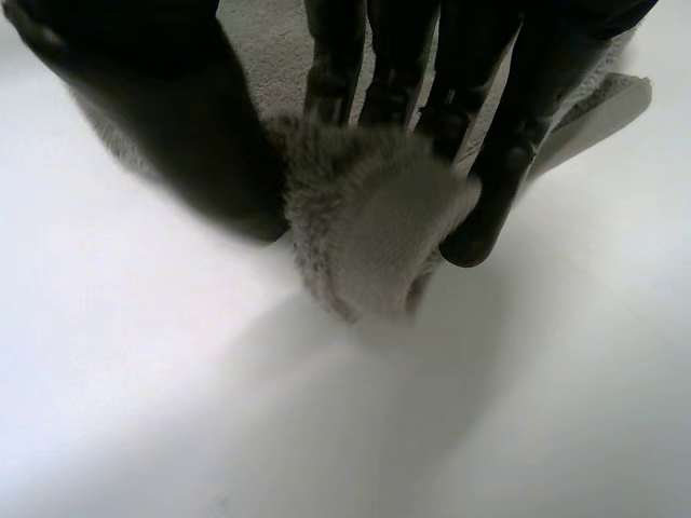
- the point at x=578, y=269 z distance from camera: 7.6 in
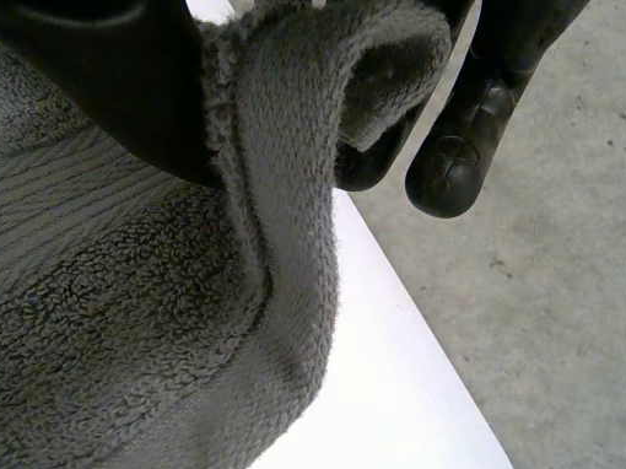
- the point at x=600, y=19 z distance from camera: 18.7 in
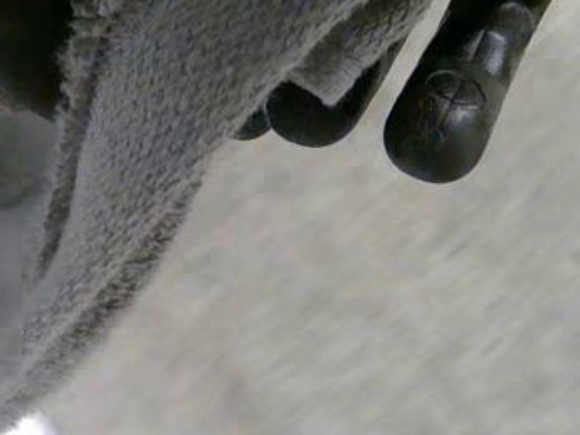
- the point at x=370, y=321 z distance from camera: 21.5 in
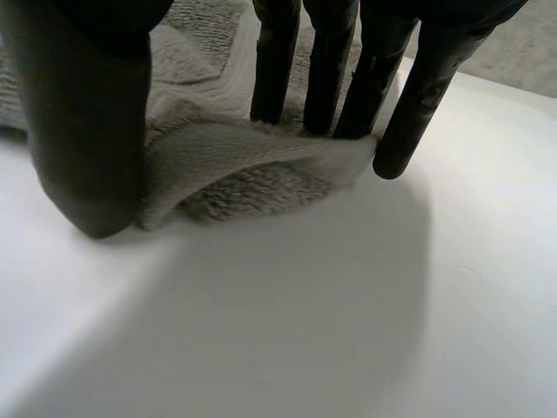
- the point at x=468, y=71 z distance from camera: 21.7 in
